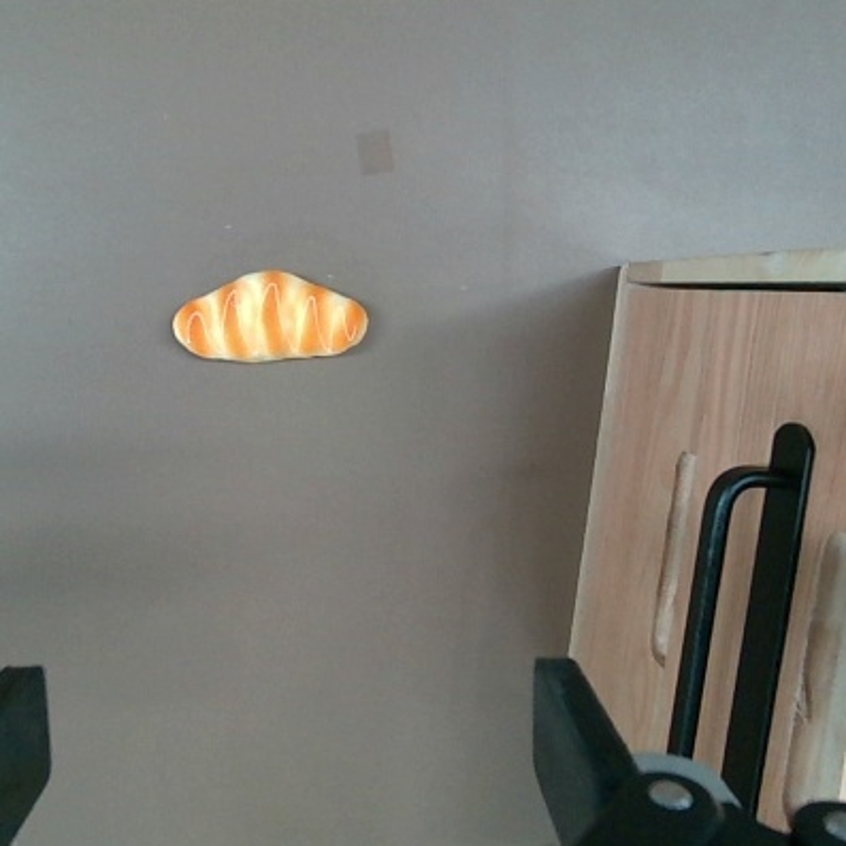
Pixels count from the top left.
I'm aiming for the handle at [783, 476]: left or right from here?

right

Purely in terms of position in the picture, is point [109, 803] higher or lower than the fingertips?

lower

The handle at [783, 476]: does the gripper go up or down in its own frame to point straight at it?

down

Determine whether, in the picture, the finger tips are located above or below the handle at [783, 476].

below

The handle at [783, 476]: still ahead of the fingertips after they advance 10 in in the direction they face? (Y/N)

N

